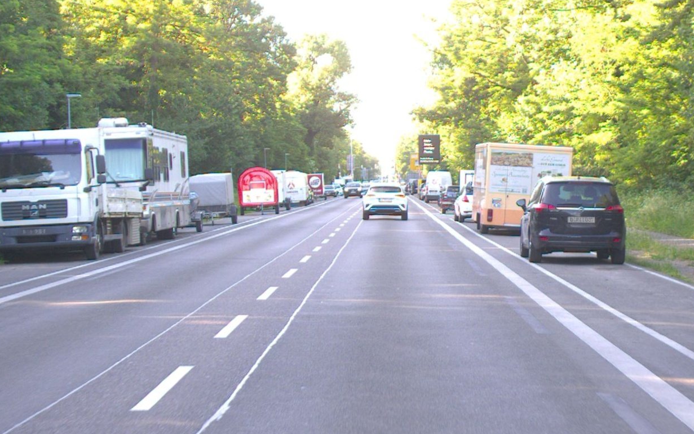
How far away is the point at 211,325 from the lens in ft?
65.7

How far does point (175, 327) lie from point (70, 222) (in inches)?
813

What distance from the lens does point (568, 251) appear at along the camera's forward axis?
37.2 meters

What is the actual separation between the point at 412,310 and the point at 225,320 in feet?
8.76

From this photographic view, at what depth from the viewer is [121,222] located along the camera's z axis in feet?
140

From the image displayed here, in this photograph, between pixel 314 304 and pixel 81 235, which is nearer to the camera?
pixel 314 304

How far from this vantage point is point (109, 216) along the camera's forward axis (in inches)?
1607

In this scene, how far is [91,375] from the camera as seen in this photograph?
605 inches

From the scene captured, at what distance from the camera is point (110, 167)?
41.8 m

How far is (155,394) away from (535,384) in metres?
2.85

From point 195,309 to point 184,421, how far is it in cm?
1080

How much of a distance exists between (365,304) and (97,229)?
57.3ft

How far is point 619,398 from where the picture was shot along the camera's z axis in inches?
537

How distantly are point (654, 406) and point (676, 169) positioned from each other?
62718 mm

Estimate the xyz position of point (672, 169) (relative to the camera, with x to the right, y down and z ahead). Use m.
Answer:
(12.66, -1.82, 74.81)

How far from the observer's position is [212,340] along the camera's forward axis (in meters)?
18.4

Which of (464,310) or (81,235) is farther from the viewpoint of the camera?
(81,235)

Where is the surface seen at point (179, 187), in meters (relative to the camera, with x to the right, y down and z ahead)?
(-4.61, -0.79, 53.47)

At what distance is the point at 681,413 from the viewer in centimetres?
1278

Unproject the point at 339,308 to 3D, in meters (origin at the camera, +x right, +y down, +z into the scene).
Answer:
(-0.09, 1.08, 23.18)
